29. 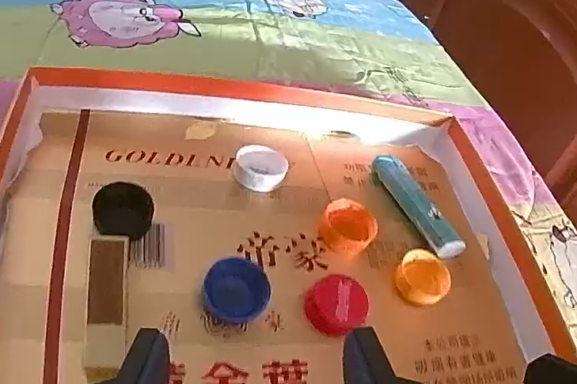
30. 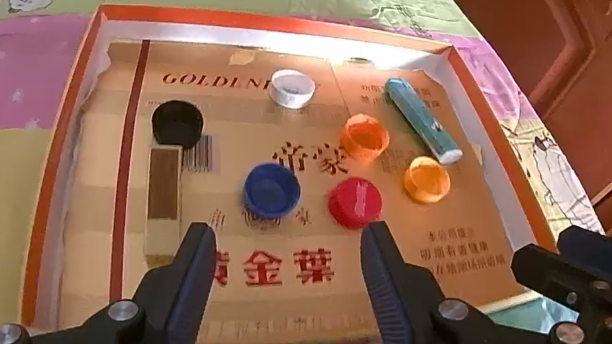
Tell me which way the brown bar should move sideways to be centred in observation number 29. Right
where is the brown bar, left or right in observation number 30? Left
